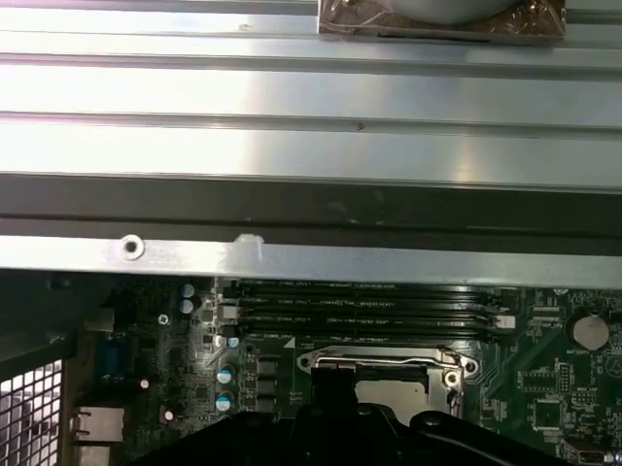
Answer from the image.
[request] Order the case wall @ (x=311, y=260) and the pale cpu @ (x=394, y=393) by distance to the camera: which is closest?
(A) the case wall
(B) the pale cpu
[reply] A
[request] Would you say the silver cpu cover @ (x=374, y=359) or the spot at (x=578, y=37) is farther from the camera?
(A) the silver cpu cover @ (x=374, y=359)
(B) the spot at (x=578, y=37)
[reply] B
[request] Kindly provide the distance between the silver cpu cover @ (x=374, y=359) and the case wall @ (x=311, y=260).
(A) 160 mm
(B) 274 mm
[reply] A
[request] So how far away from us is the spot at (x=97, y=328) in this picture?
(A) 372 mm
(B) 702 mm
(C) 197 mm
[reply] C
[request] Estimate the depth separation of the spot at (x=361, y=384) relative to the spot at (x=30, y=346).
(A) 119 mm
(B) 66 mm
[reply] B
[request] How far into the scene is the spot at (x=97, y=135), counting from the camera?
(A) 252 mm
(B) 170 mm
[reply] A
